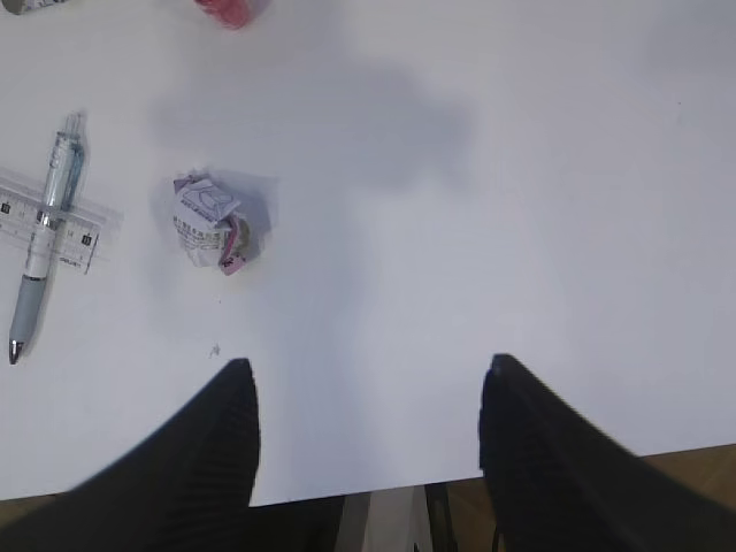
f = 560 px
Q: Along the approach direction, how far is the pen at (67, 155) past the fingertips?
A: That'd be 21.5 cm.
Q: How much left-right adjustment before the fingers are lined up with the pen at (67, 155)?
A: Should be 16.1 cm to the left.
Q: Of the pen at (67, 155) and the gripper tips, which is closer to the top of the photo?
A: The pen at (67, 155) is closer to the top edge than the gripper tips.
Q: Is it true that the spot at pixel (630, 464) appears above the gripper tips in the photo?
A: No.
